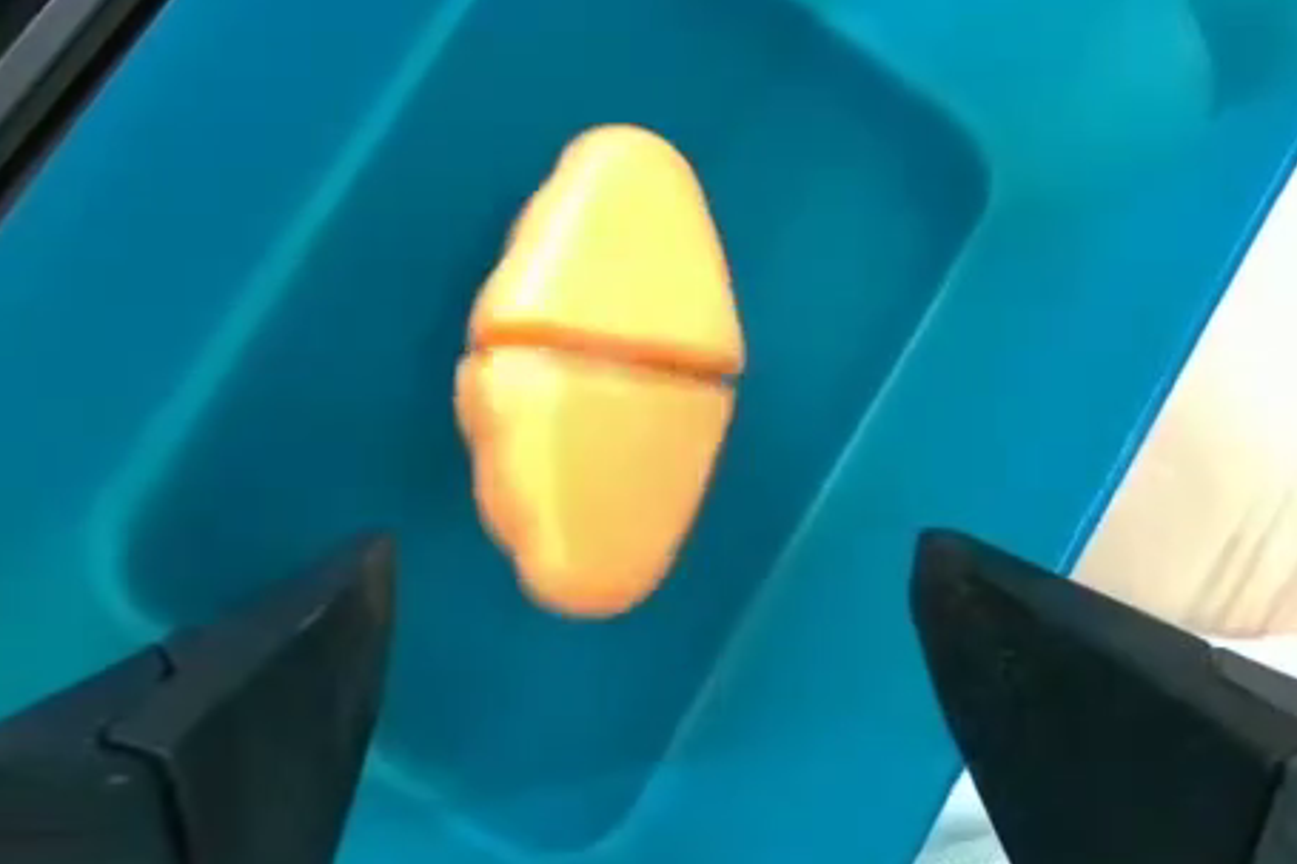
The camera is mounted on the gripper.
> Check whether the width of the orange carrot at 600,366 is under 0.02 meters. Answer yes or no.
no
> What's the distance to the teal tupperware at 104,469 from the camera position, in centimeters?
roughly 15.5 centimeters
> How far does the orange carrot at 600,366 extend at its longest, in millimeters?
roughly 72 millimeters
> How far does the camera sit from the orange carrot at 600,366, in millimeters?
roughly 135 millimeters
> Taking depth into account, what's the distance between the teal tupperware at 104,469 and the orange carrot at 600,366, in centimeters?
roughly 8.7 centimeters
